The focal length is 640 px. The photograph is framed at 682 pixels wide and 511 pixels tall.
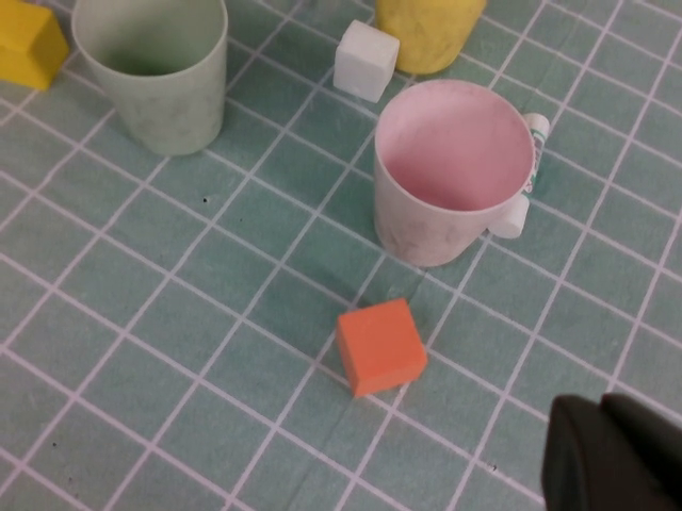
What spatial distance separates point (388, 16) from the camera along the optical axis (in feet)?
1.334

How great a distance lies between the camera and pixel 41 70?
1.334ft

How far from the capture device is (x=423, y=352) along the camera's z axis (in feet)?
1.069

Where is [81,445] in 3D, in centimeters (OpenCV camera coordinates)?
(-12.8, 9.2, 33.1)

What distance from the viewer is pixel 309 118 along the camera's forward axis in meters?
0.427

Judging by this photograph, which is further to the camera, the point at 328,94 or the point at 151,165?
the point at 328,94

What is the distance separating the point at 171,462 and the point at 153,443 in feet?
0.044

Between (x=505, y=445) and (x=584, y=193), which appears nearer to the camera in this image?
(x=505, y=445)

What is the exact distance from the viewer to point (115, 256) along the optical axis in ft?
1.229

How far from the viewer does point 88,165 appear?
1.305 ft

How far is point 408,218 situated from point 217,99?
0.141 m

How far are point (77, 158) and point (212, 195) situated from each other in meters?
0.086

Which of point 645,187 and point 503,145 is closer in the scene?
point 503,145

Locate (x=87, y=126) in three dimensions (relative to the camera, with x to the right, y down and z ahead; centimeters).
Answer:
(-15.4, -8.8, 40.9)

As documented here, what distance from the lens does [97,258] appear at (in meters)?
0.373

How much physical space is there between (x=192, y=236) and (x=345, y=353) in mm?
120

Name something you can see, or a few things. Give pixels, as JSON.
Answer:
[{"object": "small white tube", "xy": [512, 218]}]

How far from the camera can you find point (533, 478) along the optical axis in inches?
13.50
